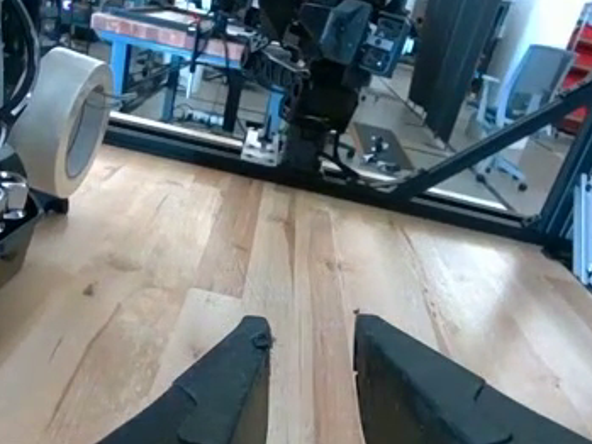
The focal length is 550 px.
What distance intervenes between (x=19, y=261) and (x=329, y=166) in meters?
0.54

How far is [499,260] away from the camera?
695 mm

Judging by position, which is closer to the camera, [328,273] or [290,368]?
[290,368]

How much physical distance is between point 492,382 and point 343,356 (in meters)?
0.12

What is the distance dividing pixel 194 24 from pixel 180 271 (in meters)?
1.75

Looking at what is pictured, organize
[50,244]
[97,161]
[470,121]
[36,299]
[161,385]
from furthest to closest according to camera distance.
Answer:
[470,121]
[97,161]
[50,244]
[36,299]
[161,385]

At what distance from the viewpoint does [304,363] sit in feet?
1.28

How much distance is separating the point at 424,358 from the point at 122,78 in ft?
6.87

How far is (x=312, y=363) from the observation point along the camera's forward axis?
39.2 centimetres

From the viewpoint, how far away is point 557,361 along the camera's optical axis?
486mm

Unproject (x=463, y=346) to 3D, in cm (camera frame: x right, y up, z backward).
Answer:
(14.2, -10.6, -47.0)

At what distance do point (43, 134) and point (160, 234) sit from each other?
6.30 inches

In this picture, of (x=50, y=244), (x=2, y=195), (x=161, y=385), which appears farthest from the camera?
(x=50, y=244)

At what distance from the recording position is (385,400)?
84mm

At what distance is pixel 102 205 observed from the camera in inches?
21.67

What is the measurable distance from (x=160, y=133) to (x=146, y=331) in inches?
18.06

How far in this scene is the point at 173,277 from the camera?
456 millimetres

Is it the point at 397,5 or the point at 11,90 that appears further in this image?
the point at 397,5

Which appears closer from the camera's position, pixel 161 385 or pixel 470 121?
pixel 161 385

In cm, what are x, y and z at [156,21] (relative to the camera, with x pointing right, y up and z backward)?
(-52.7, 75.8, -208.1)

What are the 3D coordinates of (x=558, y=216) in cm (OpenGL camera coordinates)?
(36.1, 0.7, -77.3)

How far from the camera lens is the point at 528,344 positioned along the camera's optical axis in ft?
1.65

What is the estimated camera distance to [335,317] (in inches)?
18.11
